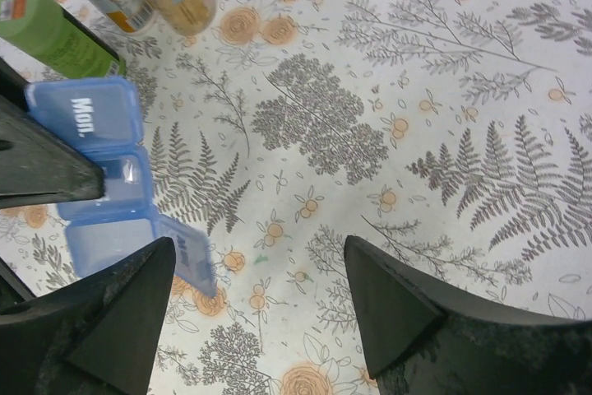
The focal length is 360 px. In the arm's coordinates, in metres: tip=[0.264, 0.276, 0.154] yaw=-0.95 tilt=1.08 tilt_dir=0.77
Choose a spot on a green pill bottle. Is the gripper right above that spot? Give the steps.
Green pill bottle: pixel (33, 24)
Spot straight below the gripper: (311, 256)
Gap right in the image ≈ -0.189 m
Gap up in the image ≈ 0.174 m
Image right, in the arm's axes = (cos(yaw), sin(yaw)) = (cos(-0.95), sin(-0.95)) = (0.582, -0.813)
Image up, in the arm's axes = (-sin(yaw), cos(yaw)) = (0.813, 0.582)
Move = gap right × image right + gap up × image up = -0.189 × (0.582, -0.813) + 0.174 × (0.813, 0.582) = (0.031, 0.255) m
Goal = tip + move = (0.264, 0.276) + (0.031, 0.255) = (0.295, 0.531) m
Distance to move = √(0.031² + 0.255²) = 0.257 m
Lined up (within 0.02 m)? 0.257 ≥ 0.02, so no
